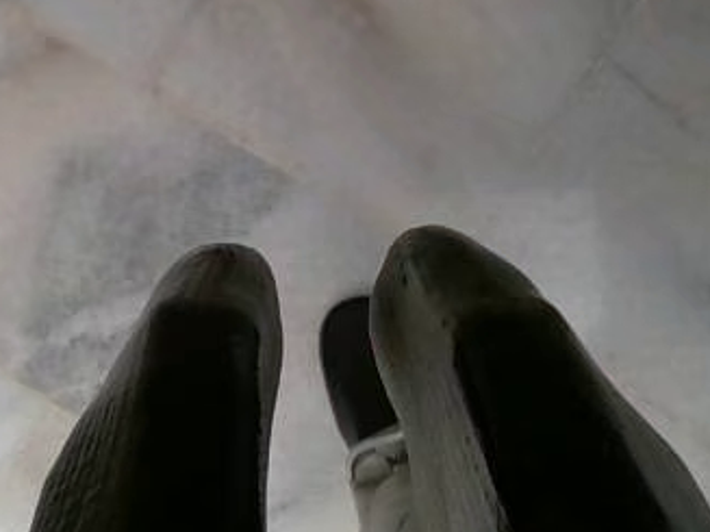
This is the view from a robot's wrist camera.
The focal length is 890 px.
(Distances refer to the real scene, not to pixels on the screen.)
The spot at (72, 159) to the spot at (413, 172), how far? 26.0 cm
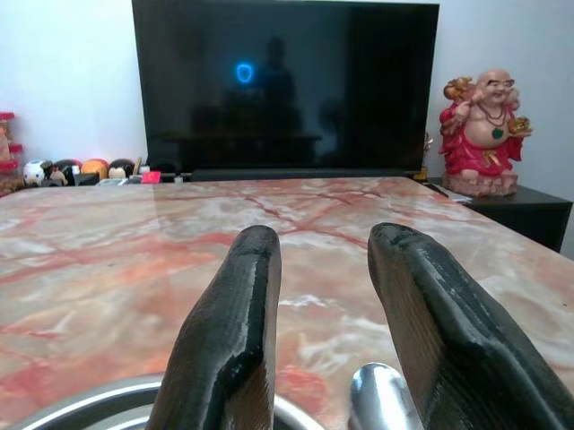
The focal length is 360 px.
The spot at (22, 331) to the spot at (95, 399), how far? 17.2 cm
